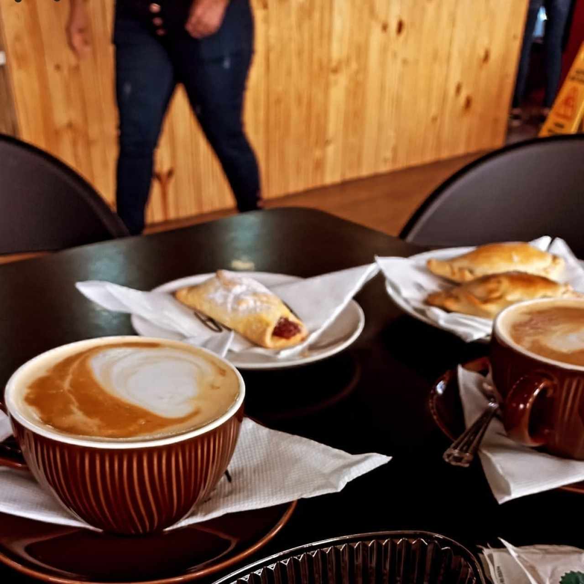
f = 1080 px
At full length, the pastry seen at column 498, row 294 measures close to 4.3 inches.
